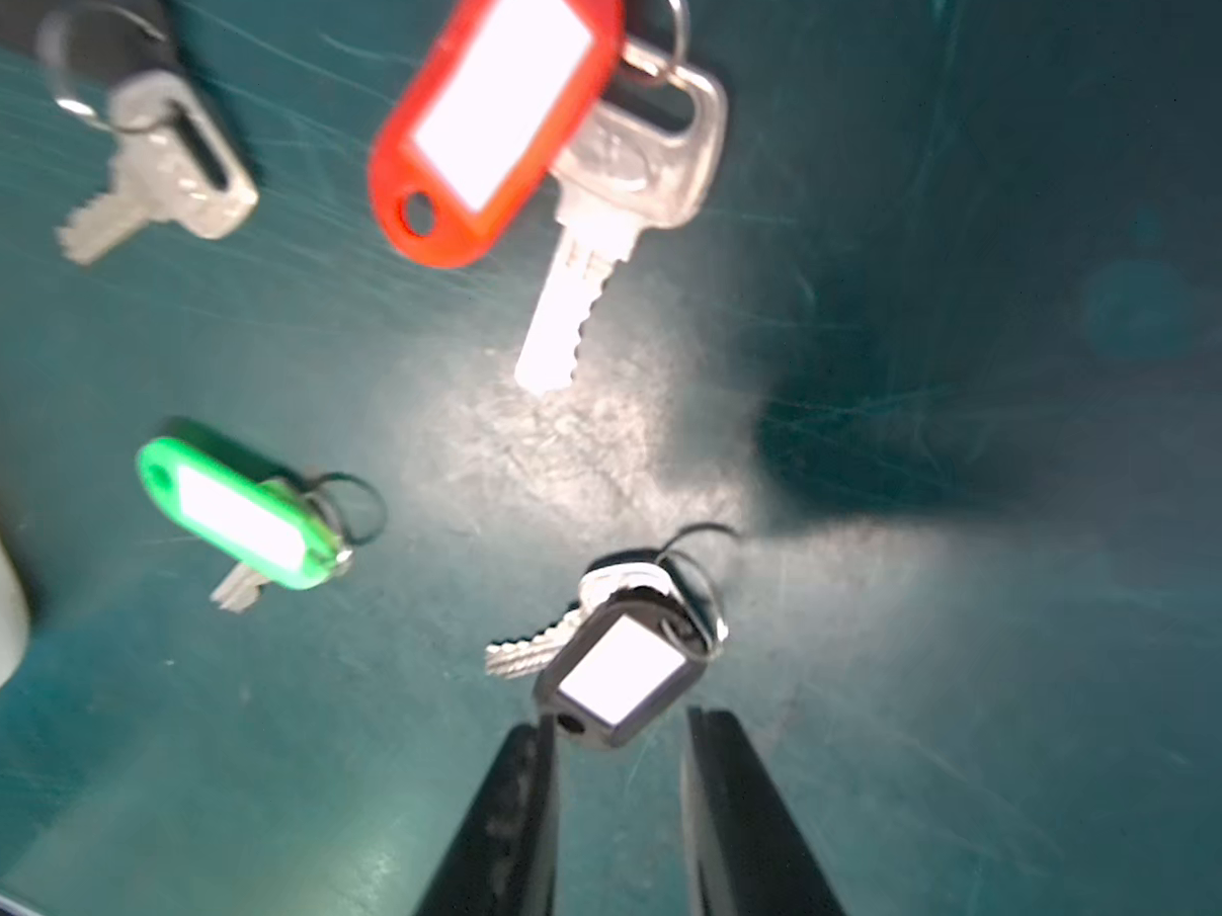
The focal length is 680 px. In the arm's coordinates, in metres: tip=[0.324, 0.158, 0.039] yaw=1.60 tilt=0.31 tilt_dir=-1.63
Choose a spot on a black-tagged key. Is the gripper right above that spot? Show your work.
Black-tagged key: pixel (622, 676)
Where the gripper would land: (692, 620)
Gap right in the image: about -0.012 m
Gap up in the image: about -0.017 m
Image right, in the arm's axes = (cos(yaw), sin(yaw)) = (cos(1.60), sin(1.60)) = (-0.029, 1.000)
Image up, in the arm's axes = (-sin(yaw), cos(yaw)) = (-1.000, -0.029)
Move = gap right * image right + gap up * image up = -0.012 * (-0.029, 1.000) + (-0.017) * (-1.000, -0.029) = (0.017, -0.012) m
Goal = tip + move = (0.324, 0.158) + (0.017, -0.012) = (0.341, 0.146) m
Length of the move = sqrt(0.017^2 + (-0.012)^2) = 0.021 m
Lined up (within 0.02 m)? 0.021 >= 0.02, so no
